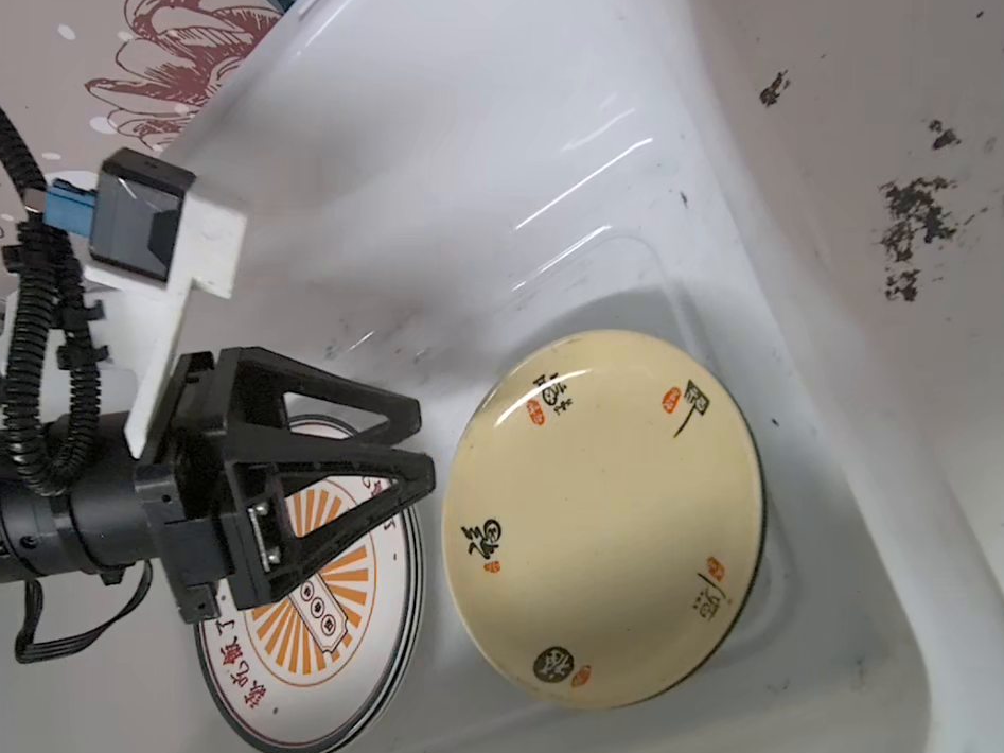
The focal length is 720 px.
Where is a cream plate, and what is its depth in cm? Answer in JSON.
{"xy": [601, 508], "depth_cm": 32.0}
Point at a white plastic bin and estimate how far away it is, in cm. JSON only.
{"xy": [481, 137], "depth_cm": 32.9}
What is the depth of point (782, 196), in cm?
17.0
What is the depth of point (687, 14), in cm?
18.4
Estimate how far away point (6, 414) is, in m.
0.24
